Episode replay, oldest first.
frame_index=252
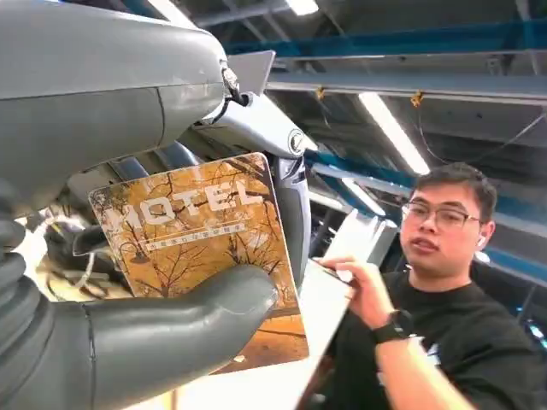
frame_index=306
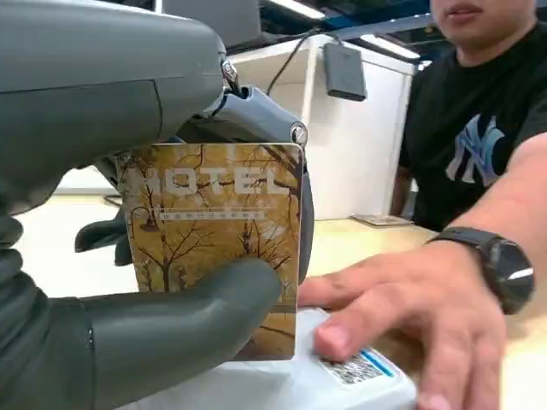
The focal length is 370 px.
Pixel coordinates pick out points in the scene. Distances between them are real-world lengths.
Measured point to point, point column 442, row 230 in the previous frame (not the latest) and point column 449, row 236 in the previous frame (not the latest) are 1.9 cm apart.
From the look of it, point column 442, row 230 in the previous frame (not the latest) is 70.3 cm from the camera.
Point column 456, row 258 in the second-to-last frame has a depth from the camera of 71.3 cm.
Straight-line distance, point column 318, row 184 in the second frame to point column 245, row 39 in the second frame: 25.6 cm.
